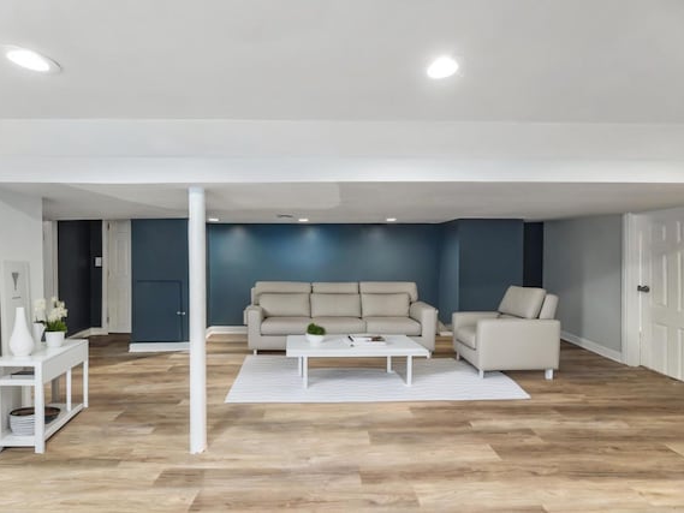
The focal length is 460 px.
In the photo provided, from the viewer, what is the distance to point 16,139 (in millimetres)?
2658

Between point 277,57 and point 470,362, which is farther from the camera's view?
point 470,362

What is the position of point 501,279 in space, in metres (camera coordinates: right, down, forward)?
(2.32, 0.33, 6.73)

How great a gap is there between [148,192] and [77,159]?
536 mm

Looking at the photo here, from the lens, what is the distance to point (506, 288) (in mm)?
6711

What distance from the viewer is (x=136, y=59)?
6.14 ft

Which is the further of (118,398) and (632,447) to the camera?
(118,398)

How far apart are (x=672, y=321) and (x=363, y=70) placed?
188 inches

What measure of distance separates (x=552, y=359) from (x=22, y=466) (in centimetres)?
459

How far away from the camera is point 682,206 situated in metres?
4.57

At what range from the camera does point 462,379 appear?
4805mm

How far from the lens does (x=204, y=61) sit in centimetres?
190

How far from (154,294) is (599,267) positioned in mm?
5883

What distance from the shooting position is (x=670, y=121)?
2.56m

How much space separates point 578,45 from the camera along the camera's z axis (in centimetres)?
178

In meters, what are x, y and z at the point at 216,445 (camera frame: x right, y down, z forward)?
(-0.87, 1.31, 3.21)

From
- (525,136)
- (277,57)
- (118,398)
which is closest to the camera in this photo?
(277,57)

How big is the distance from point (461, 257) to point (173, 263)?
4018mm

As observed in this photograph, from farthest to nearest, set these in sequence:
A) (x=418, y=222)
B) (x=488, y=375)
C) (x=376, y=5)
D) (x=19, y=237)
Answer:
1. (x=418, y=222)
2. (x=488, y=375)
3. (x=19, y=237)
4. (x=376, y=5)

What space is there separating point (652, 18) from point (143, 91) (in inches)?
82.4

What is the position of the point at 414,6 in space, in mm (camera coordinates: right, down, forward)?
(240, -832, 1542)

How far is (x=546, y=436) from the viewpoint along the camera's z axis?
11.0ft

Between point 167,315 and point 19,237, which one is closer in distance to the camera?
point 19,237
